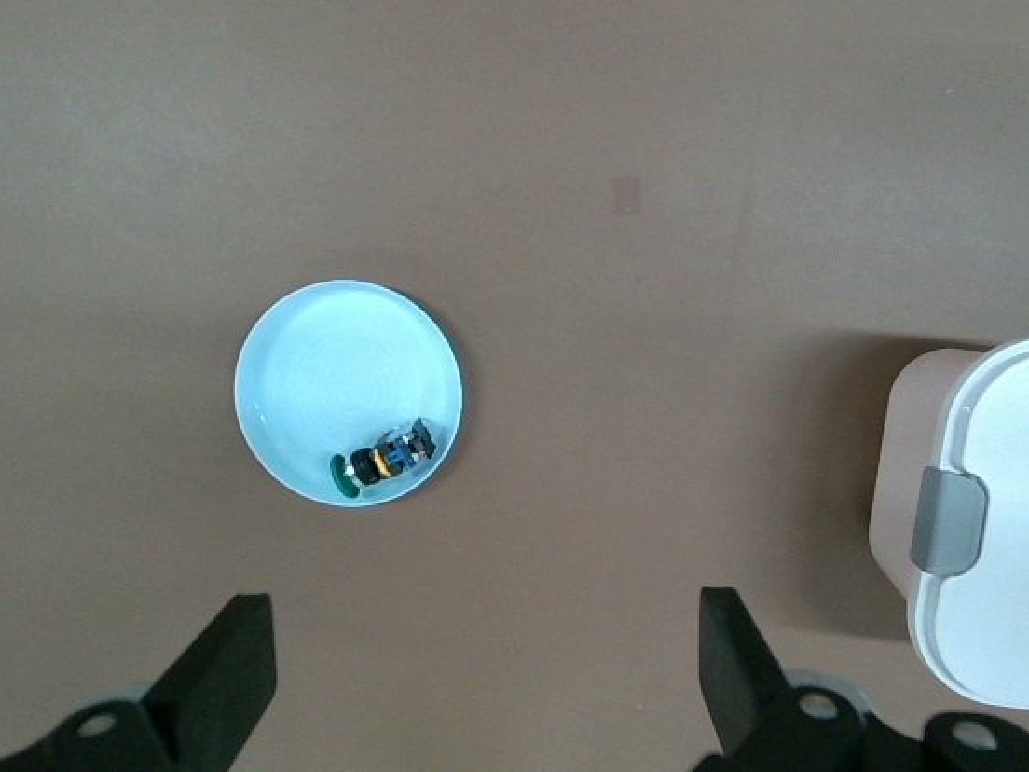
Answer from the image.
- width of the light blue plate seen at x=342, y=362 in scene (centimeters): 18.3
